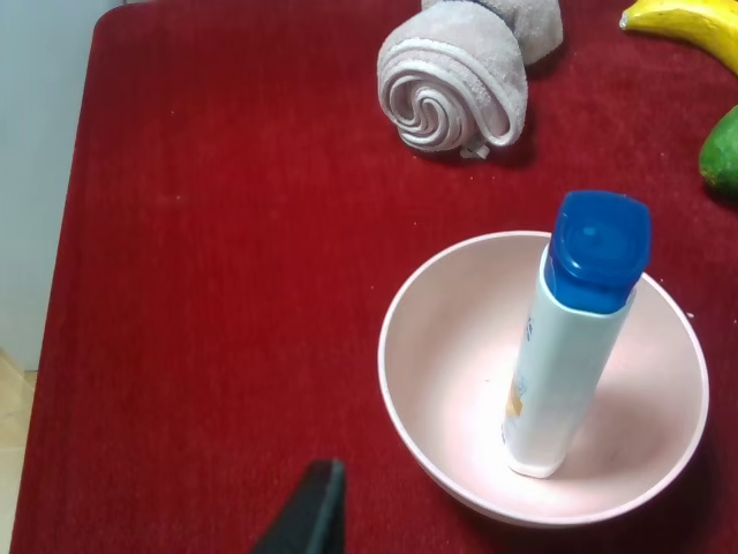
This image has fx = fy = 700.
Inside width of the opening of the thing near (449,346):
13.6 centimetres
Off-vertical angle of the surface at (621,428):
50 deg
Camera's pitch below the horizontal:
56 deg
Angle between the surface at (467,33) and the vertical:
76 deg
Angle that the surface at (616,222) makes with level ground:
2 deg
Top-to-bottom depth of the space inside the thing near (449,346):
6.0 centimetres
